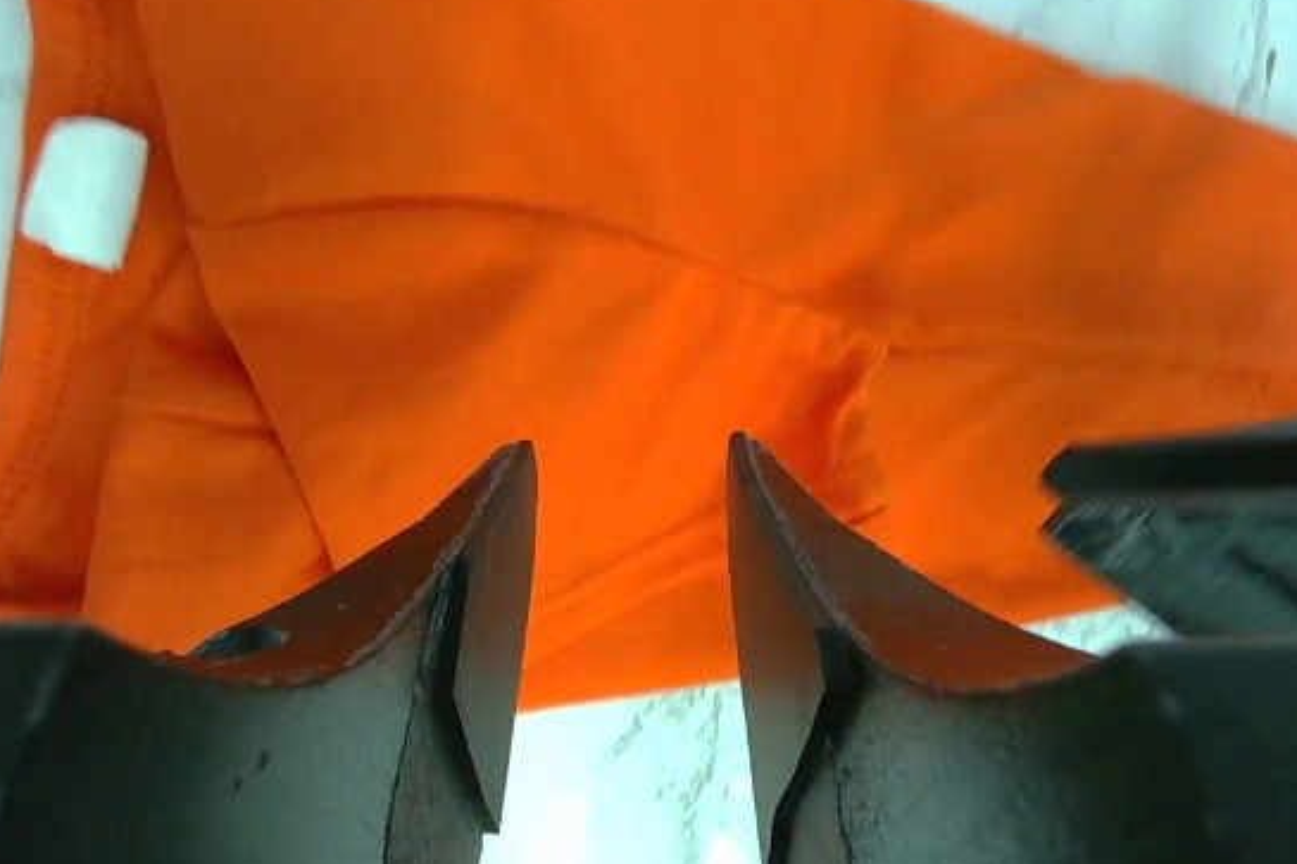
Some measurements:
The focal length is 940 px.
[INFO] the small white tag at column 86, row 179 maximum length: 2.7 centimeters.
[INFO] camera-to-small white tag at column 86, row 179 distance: 17.2 centimeters.
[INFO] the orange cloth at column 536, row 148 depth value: 20.7 centimeters.
